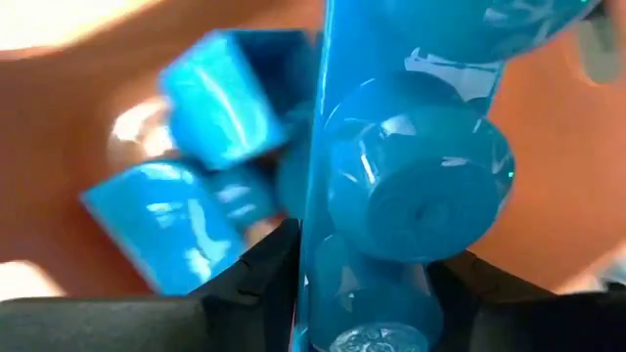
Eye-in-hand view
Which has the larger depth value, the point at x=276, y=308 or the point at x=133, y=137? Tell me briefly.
The point at x=133, y=137 lies farther out.
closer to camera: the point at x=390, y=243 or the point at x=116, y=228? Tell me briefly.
Closer: the point at x=390, y=243
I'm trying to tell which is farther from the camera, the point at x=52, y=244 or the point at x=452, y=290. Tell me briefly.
The point at x=52, y=244 is the more distant one.
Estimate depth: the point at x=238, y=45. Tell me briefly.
Close to 8.0 centimetres.
